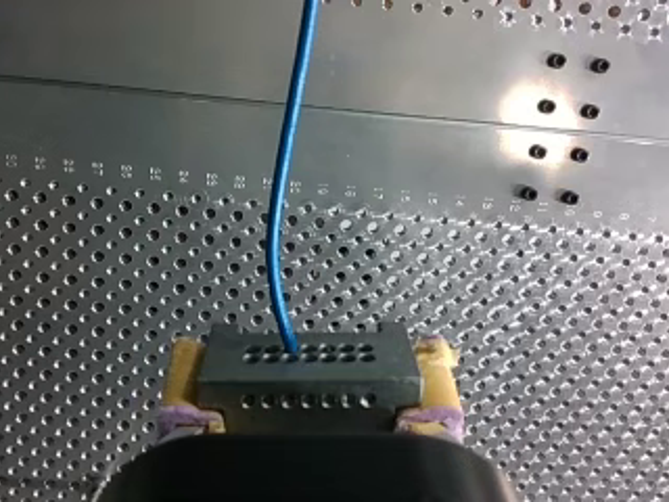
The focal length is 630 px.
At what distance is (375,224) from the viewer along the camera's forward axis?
0.48 metres

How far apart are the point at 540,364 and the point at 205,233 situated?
28.6cm

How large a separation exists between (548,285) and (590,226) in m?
0.05

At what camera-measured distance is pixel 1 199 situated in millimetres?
452

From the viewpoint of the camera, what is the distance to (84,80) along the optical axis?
0.43m

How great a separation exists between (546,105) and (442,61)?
80 millimetres

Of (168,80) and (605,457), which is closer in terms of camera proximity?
(168,80)

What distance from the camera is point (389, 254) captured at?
480 mm

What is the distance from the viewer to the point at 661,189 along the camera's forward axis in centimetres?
47.8

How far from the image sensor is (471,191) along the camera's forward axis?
47.0 centimetres

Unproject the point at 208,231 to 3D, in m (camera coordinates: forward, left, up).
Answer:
(0.467, 0.095, 0.015)

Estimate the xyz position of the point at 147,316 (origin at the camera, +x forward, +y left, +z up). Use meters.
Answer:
(0.484, 0.146, -0.051)

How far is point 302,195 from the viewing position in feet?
1.52

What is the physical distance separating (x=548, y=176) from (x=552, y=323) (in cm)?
11.7

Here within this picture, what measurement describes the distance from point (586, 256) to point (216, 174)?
11.24 inches

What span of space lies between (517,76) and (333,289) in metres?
0.20

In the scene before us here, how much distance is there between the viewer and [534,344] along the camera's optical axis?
1.670ft

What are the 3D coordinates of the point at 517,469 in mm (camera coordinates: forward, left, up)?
(542, -156, -187)

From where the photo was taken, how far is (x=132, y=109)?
0.44 metres

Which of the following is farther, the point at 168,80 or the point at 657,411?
the point at 657,411
